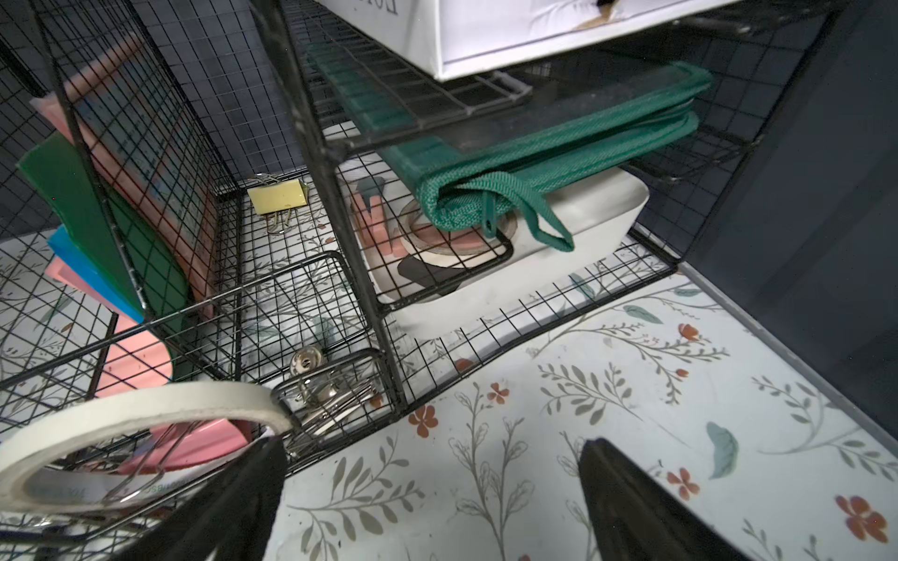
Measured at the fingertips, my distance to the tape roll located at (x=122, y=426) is 9.8 cm.
